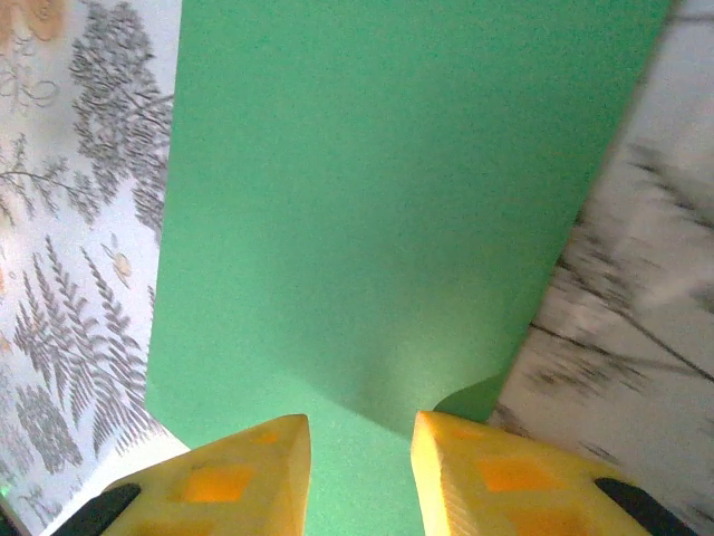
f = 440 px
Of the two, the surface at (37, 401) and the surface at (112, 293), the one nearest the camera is the surface at (112, 293).
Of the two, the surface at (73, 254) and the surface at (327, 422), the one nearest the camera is the surface at (327, 422).
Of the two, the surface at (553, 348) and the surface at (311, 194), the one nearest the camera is the surface at (553, 348).
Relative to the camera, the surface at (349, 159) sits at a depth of 8.7 centimetres.
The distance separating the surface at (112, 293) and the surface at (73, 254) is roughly 2.8 centimetres.
